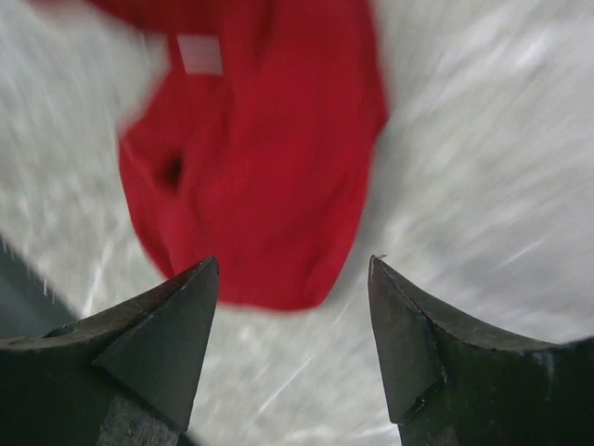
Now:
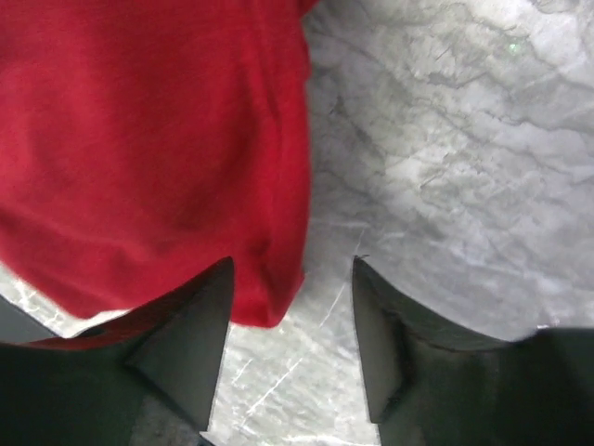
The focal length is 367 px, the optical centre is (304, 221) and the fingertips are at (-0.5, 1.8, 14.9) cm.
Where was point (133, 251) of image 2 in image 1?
[255, 246]
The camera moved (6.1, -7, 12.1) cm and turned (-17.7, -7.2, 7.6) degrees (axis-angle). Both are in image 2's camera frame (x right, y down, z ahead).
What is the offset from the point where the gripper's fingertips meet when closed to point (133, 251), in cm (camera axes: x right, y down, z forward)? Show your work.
Same point in image 1: (255, 246)
Lens distortion: small
Without the rotation = (255, 246) rotated by (17.7, 7.2, -7.6) degrees = (297, 135)
Disparity in x = 297 - 133 = 164 px
Pixels from centre = 297 - 304 = -7 px
Depth = (focal length * move right - pixels from centre * move ahead) / disparity = (367 * 6.1 - (-7) * 12.1) / 164 = (2238.7 - (-84.7)) / 164 = 2323.4 / 164 = 14.2 cm
Right of the camera = (x - centre x) * depth / focal length = (133 - 304) * 14.2 / 367 = -6.6 cm
Down from the camera = (y - centre y) * depth / focal length = (251 - 221) * 14.2 / 367 = 1.2 cm
Offset = (right, down, depth) - fingertips = (-6.6, 1.2, 14.2) - (-0.5, 1.8, 14.9) = (-6.1, -0.6, -0.7) cm
Between the fingers? no
